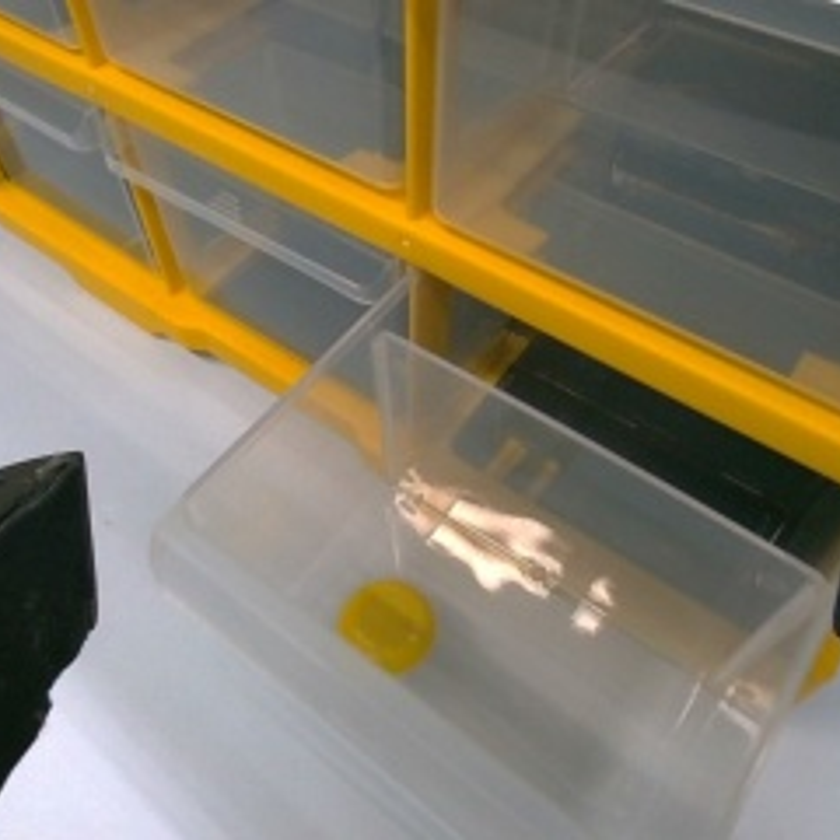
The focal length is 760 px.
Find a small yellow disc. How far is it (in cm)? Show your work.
Pixel: (386, 621)
Endpoints: (354, 592), (428, 651)
Size in pixels = √((428 - 354)² + (651 - 592)²) = 95 px
Real size ≈ 2.7 cm
Depth = focal length × real size / size in pixels = 760 × 2.7 / 95 = 21.6 cm
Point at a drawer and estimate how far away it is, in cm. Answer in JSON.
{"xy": [288, 61], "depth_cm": 17.9}
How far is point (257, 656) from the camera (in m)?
0.151
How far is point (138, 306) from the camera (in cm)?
31.2
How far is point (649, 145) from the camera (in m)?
0.136
